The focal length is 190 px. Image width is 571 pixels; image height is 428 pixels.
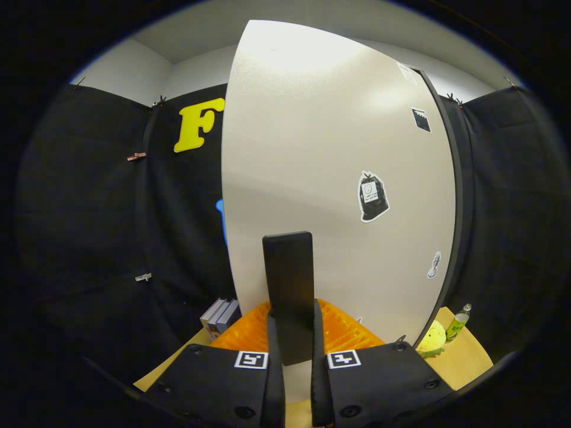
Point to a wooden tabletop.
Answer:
(469, 359)

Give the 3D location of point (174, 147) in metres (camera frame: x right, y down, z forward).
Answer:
(-0.502, -0.344, 0.729)

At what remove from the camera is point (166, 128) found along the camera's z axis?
72.7cm

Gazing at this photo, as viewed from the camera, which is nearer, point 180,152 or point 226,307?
point 226,307

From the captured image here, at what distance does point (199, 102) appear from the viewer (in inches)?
27.88

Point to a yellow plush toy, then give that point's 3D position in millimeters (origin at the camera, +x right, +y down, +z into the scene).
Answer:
(432, 338), at (466, 460, 359)

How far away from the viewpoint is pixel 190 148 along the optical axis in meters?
0.72

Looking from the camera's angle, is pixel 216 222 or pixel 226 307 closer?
pixel 226 307

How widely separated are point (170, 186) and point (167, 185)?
16 millimetres

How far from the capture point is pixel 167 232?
751 mm

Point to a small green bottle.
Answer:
[457,324]

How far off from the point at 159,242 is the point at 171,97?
871mm

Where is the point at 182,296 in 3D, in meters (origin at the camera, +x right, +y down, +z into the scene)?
(-0.511, 0.451, 0.779)

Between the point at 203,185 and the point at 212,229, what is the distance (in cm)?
20.5

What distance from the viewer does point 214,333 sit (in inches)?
16.73

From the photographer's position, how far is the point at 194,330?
792 millimetres

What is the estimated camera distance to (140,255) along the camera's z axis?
70.1 cm

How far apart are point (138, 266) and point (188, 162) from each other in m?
0.58

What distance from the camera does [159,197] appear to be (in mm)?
740
